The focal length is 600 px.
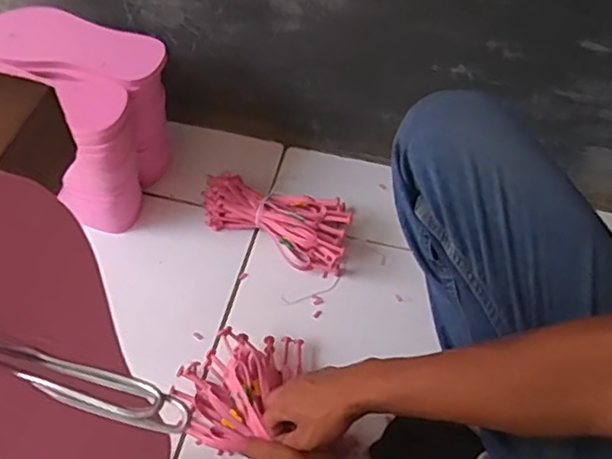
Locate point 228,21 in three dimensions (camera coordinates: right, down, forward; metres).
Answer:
(-0.097, -0.262, 0.751)

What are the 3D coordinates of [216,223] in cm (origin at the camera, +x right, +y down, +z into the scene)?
(-12.2, -0.9, 82.4)

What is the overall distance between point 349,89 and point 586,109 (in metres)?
0.288

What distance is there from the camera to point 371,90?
78.4 cm

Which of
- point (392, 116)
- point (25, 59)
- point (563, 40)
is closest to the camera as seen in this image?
point (563, 40)

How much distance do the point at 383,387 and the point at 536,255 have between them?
0.167 meters

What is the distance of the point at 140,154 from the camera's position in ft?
2.614

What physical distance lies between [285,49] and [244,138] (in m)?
0.183

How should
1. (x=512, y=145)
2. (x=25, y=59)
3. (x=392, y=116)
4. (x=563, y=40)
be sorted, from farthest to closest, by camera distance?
(x=392, y=116) → (x=25, y=59) → (x=563, y=40) → (x=512, y=145)

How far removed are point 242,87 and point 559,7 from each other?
41.7 cm

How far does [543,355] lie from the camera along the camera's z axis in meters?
0.416

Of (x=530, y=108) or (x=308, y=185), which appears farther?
(x=308, y=185)

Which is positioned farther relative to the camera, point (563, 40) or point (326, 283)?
point (326, 283)

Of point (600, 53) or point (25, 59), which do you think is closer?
point (600, 53)

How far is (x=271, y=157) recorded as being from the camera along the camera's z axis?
0.897m

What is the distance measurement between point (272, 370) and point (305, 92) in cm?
36.9

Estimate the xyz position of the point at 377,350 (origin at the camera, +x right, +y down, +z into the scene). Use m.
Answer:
(0.089, 0.151, 0.762)

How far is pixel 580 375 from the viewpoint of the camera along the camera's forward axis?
1.304 ft

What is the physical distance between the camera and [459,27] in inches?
26.36

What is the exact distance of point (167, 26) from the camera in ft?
2.557

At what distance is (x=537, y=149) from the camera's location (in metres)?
0.474

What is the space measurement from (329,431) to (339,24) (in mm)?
457

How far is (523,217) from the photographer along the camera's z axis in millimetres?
465
